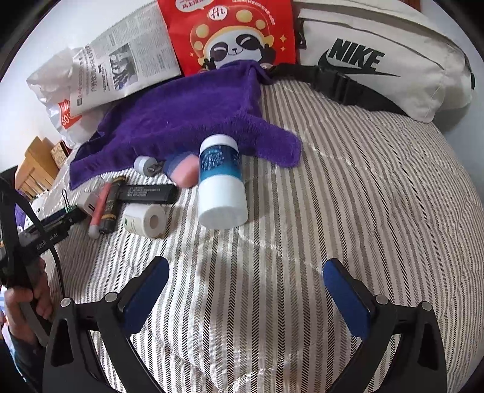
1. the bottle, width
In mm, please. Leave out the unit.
32
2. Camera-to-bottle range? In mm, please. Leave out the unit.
125
